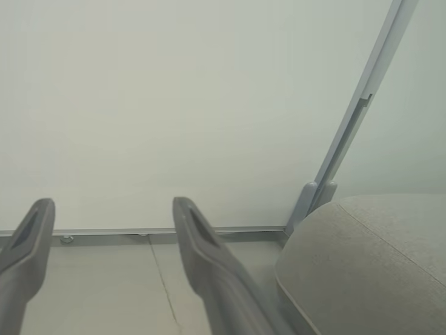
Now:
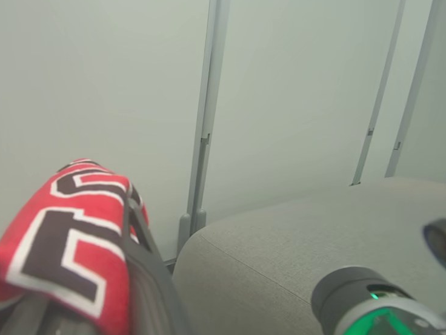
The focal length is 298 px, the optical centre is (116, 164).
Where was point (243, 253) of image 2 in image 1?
[395, 236]
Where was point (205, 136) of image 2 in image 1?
[366, 96]
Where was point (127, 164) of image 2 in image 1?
[262, 113]
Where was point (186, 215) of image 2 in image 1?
[313, 183]
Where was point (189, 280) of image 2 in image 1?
[312, 249]
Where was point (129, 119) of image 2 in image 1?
[278, 61]
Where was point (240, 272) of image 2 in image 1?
[386, 255]
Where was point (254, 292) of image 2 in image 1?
[402, 279]
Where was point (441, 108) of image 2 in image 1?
out of view
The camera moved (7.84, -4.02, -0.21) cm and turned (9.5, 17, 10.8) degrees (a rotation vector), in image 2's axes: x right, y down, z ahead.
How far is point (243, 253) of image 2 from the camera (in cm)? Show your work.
Match in image 1: (395, 236)
Lens distortion: too large to triangulate
Estimated depth ≈ 55.2 cm
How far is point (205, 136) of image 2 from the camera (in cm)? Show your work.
Match in image 1: (366, 96)
Lens distortion: too large to triangulate
Estimated depth ≈ 91.5 cm
